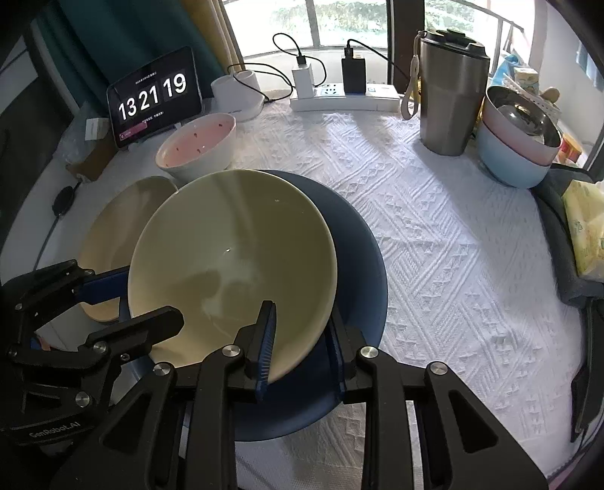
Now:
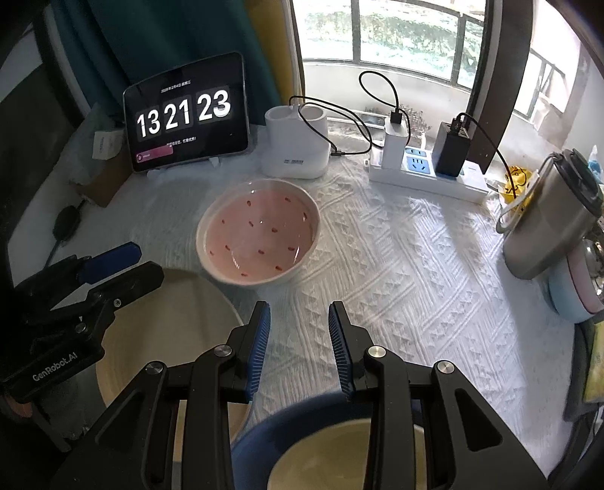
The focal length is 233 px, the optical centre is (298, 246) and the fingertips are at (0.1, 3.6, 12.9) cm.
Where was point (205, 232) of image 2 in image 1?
[163, 154]
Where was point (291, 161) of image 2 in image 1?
[233, 112]
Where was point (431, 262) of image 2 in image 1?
[340, 148]
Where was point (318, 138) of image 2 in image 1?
[250, 91]
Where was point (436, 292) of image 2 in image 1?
[344, 165]
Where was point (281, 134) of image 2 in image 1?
[223, 95]
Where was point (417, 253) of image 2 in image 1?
[327, 144]
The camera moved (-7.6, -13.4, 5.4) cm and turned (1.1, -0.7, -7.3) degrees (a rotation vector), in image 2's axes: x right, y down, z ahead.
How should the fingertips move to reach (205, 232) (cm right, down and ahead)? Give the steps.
In image 1: (163, 154)
Lens distortion: too large to triangulate
Depth ≈ 22.0 cm
Right of the camera ≈ -9.3 cm
Down from the camera ≈ -1.4 cm
Offset = (right, down, depth) − fingertips = (-9.3, -1.4, 22.0) − (0.1, 3.6, 12.9) = (-9.4, -5.0, 9.1) cm
Would the fingertips close on that exact spot? no
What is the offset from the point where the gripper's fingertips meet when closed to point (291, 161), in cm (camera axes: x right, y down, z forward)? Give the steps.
In image 1: (233, 112)
Lens distortion: too large to triangulate
Depth ≈ 32.2 cm
Right of the camera ≈ -1.1 cm
Down from the camera ≈ -12.2 cm
Offset = (right, down, depth) − fingertips = (-1.1, -12.2, 32.2) − (0.1, 3.6, 12.9) = (-1.2, -15.8, 19.3) cm
Would the fingertips close on that exact spot? no
